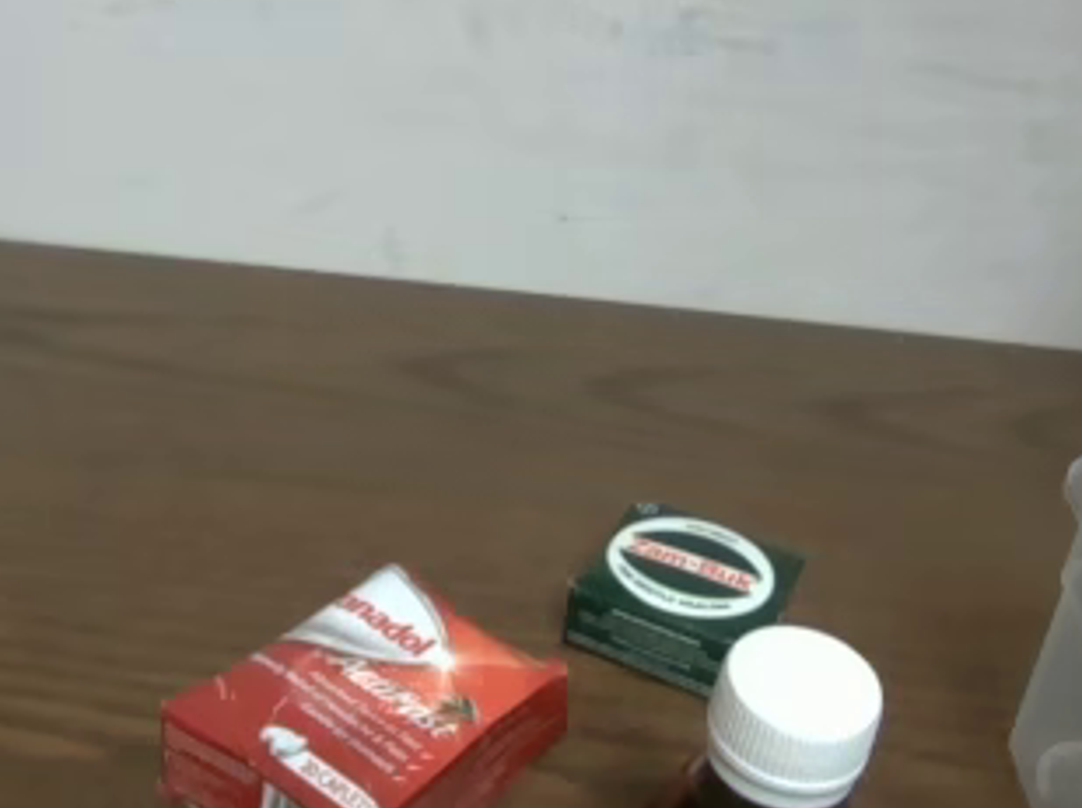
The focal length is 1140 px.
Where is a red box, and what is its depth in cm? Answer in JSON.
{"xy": [344, 746], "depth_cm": 28.1}
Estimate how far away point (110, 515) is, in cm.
41.2
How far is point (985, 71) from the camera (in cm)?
55.6
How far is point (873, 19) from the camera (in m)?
0.54
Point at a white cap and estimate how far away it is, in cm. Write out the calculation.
Position in the image: (796, 701)
Opposite edges: (764, 806), (822, 633)
Apparent span = √((822 − 764)² + (806 − 633)²) = 182 px
Actual span ≈ 3.4 cm
Distance = focal length × actual span / apparent span = 1140 × 3.4 / 182 = 21.3 cm
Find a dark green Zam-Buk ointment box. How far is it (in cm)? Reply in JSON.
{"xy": [688, 582], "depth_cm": 37.2}
